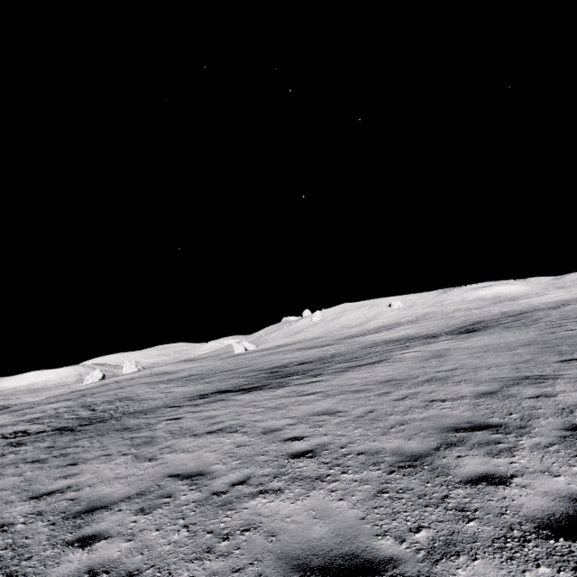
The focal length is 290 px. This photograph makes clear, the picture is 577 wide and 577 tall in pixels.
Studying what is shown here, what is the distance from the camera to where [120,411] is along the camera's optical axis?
56.2 ft

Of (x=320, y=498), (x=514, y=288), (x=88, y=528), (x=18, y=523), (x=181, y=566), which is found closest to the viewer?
(x=181, y=566)

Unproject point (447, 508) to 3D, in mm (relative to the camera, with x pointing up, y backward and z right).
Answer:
(-2677, -3518, 1940)

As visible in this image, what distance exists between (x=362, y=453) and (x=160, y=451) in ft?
18.7

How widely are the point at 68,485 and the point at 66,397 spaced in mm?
39813

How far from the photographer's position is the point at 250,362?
130ft

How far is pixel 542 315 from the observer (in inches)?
1038

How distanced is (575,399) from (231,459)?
7454mm

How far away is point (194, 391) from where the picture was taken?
20.2 m

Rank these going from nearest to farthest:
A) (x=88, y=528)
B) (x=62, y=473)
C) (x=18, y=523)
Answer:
(x=88, y=528) < (x=18, y=523) < (x=62, y=473)

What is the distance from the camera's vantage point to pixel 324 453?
19.1 feet

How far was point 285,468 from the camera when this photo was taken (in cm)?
545

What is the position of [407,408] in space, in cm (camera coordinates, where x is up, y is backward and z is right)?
(-316, -758, 314)

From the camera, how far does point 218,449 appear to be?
7230mm

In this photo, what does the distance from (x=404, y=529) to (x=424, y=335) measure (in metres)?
29.4

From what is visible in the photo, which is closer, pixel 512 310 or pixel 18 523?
pixel 18 523

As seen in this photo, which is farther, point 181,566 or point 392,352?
point 392,352

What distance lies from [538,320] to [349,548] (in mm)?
27779

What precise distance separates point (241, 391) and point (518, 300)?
61308 millimetres

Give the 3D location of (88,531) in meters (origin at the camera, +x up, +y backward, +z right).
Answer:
(-3.80, -4.51, -3.12)

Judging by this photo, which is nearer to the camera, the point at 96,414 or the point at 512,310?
the point at 96,414

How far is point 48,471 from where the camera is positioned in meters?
8.02

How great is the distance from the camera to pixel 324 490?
442 centimetres
